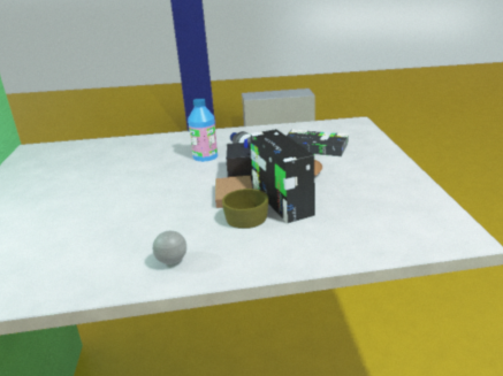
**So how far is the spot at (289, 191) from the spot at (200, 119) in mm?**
roughly 406 millimeters

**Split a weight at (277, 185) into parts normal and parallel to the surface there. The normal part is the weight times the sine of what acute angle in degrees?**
roughly 0 degrees

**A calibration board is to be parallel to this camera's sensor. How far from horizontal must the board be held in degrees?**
roughly 63 degrees

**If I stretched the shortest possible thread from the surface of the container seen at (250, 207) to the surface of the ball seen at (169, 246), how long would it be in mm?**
roughly 114 millimeters

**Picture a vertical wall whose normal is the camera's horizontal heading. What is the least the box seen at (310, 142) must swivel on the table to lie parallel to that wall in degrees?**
roughly 21 degrees

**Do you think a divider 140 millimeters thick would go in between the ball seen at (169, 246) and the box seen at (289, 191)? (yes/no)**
yes

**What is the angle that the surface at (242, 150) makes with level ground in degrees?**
roughly 3 degrees

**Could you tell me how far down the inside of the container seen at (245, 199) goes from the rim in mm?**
roughly 44 millimeters

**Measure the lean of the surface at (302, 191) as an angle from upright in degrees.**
roughly 0 degrees

